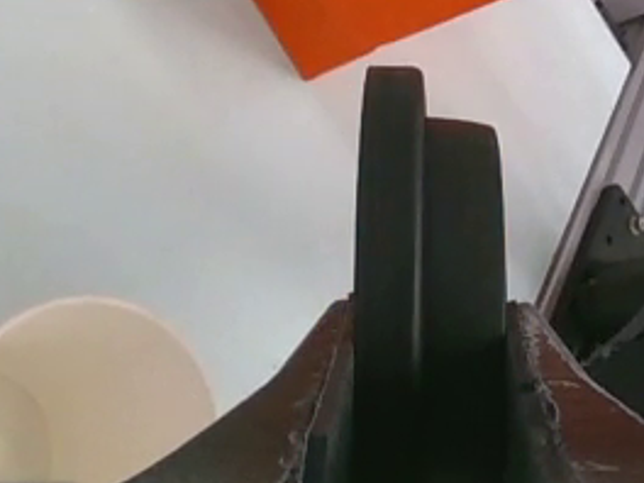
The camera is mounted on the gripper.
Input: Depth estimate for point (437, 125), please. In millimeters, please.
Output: 145 millimeters
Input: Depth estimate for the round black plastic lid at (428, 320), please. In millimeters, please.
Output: 129 millimeters
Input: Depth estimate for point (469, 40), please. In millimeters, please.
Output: 599 millimeters
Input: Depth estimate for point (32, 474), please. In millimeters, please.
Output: 357 millimeters
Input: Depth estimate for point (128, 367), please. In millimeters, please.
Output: 323 millimeters
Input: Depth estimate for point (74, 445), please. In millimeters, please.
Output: 357 millimeters
